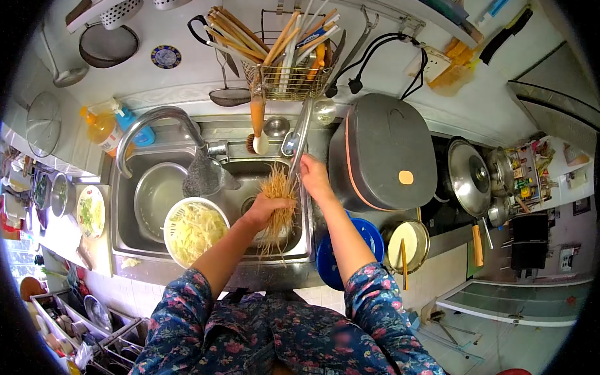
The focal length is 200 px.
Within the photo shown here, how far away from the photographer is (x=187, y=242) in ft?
1.558

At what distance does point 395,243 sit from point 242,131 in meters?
0.669

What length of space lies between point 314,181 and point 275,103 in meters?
0.292

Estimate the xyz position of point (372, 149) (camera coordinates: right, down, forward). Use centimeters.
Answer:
(16.2, -8.4, 42.4)

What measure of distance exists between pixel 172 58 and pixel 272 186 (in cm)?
38.5

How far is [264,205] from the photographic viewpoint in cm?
44.5

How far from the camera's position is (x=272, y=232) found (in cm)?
46.7

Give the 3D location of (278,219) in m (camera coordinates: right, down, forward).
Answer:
(-0.051, 0.074, 0.465)

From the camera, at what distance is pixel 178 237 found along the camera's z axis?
1.565 feet

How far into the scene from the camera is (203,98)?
472 mm

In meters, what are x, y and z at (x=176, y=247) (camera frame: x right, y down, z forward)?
(-0.350, 0.174, 0.473)

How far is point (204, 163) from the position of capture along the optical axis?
19.98 inches

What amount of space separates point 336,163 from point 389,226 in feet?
0.967

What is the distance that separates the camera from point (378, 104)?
454 mm

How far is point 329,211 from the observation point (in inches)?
16.89

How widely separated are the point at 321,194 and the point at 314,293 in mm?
1117

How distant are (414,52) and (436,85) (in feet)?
0.569

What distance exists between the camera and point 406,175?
423mm
